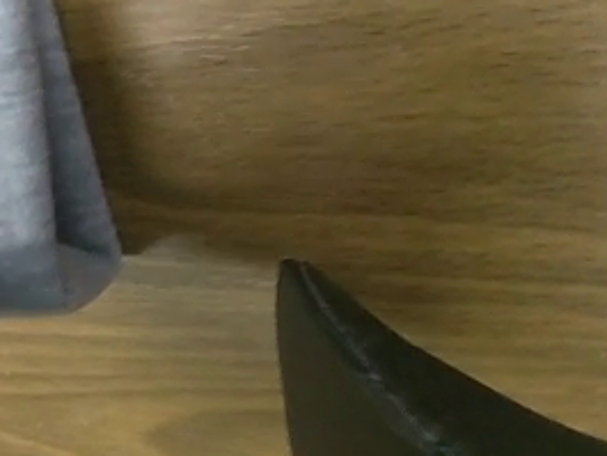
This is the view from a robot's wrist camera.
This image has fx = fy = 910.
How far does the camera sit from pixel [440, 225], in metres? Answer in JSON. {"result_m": 0.147}
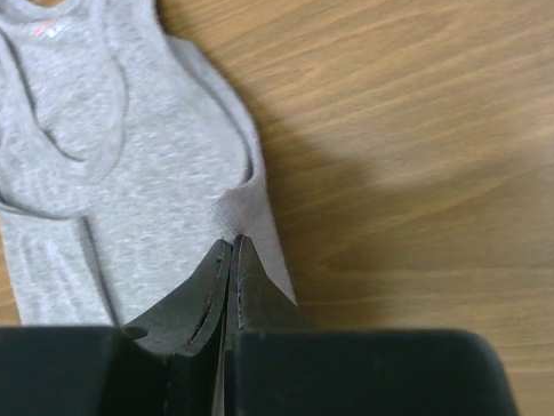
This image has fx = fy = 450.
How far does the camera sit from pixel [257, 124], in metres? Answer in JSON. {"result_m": 0.237}
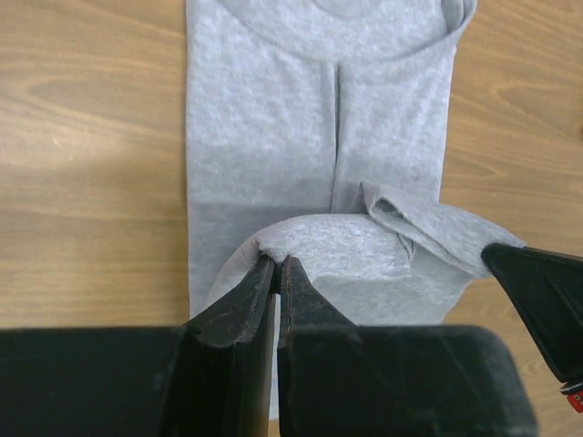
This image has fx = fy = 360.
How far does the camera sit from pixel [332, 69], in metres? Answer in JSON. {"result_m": 0.246}
